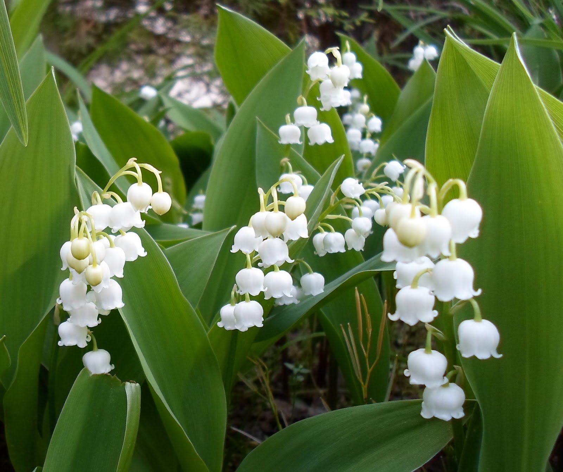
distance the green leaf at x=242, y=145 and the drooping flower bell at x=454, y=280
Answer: 11.1 cm.
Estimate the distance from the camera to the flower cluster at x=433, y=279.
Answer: 14.8 cm.
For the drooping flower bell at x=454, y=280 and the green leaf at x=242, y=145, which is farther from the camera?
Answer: The green leaf.
